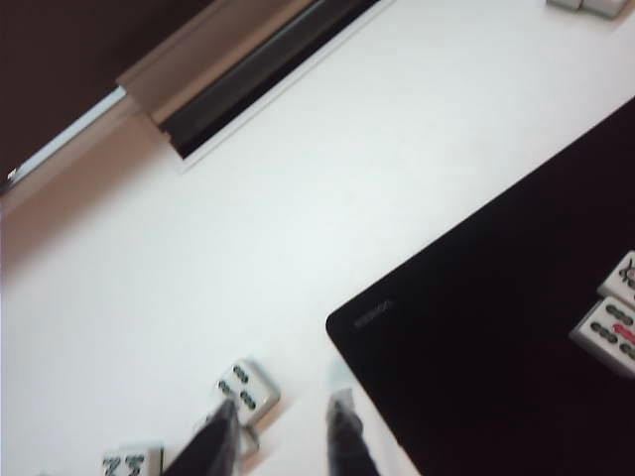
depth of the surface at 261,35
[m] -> About 0.547 m
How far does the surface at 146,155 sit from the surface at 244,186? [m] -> About 0.140 m
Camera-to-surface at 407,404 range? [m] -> About 0.346 m
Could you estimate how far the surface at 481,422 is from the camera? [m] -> About 0.328 m
